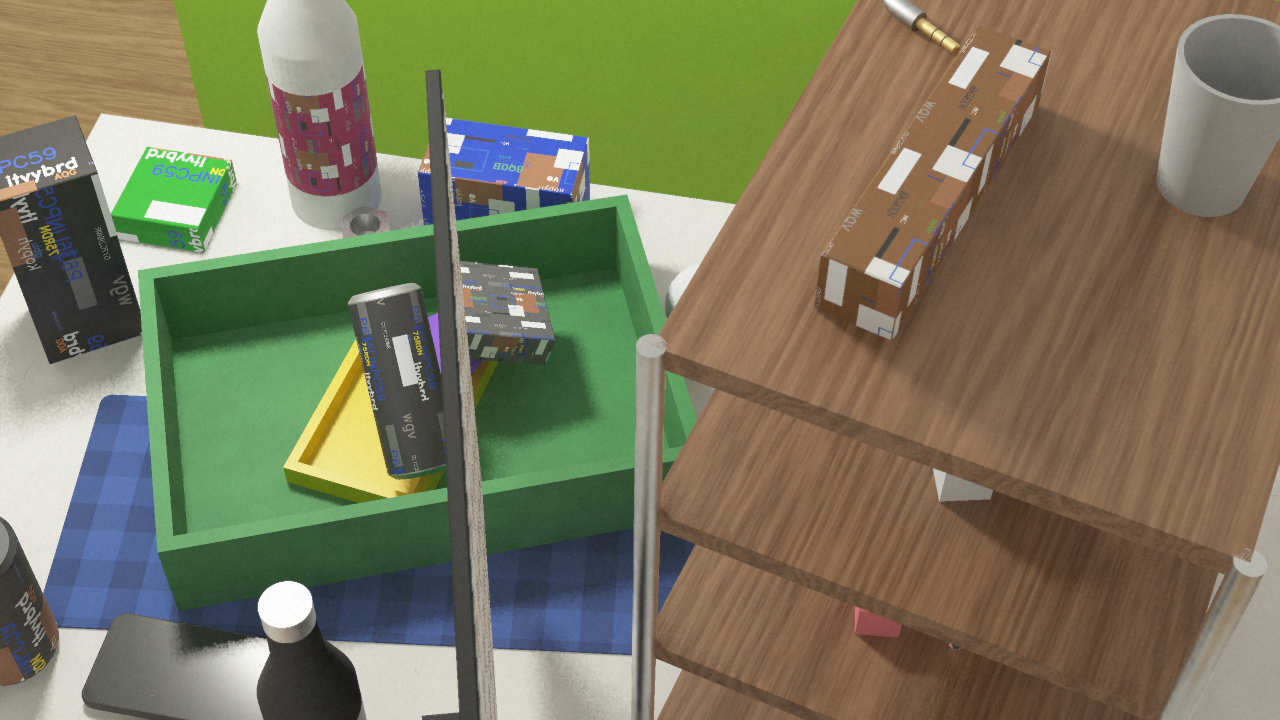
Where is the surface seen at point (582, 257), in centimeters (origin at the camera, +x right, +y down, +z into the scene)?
(-4.6, -8.2, 146.3)

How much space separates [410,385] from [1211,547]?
631 mm

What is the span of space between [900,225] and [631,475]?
17.55 inches

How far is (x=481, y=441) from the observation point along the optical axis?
53.92 inches

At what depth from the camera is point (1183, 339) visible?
882 mm

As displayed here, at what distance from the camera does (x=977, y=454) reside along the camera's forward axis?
2.745ft

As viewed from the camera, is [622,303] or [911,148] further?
[622,303]

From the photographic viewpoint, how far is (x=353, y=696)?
1083 millimetres

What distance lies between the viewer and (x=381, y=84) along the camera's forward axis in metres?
1.78

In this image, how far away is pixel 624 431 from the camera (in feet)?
4.52

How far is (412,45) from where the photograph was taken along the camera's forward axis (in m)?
1.73

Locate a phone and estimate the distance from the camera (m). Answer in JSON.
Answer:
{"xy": [176, 671], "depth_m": 1.238}

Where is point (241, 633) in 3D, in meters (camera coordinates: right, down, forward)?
(-0.276, 0.189, 1.259)

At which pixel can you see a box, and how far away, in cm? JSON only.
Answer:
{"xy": [174, 199], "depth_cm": 149.1}

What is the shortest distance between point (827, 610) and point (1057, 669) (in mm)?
206

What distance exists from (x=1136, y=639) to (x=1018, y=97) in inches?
11.22

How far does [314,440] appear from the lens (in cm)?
135.5

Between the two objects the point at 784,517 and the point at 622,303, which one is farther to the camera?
the point at 622,303

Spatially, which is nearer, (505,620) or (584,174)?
(505,620)
